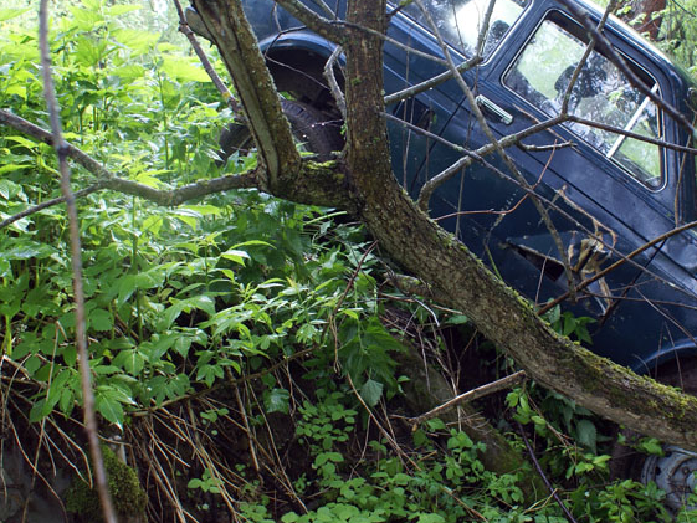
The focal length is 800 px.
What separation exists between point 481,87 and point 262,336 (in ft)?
5.70

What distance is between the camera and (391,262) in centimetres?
268

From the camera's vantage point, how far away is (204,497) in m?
3.22

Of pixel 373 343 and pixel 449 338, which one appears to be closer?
pixel 373 343

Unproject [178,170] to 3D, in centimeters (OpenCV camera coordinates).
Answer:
(-72, -39, 348)

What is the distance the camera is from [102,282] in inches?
105

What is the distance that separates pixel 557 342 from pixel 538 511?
106 cm

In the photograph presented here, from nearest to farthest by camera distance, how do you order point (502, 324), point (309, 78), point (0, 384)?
point (502, 324) → point (0, 384) → point (309, 78)

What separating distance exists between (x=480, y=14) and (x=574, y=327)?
162 centimetres

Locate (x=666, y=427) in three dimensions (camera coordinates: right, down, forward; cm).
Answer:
(103, 54, 254)

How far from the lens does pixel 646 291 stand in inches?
145

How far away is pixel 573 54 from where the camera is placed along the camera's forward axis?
405cm

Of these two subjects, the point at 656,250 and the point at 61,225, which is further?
the point at 656,250

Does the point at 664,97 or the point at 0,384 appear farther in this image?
the point at 664,97

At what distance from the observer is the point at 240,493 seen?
3.21 m

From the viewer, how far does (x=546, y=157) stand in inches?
150

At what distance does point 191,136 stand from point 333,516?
1.57 m

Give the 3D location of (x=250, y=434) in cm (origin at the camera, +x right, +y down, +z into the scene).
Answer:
(-39, 70, 337)

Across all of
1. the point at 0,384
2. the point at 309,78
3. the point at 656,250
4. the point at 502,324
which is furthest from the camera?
the point at 309,78

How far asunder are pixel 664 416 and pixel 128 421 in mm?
1842

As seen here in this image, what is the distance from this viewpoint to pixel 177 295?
3.18 metres

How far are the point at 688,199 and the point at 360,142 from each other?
233cm

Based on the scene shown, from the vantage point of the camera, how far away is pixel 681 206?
380 centimetres
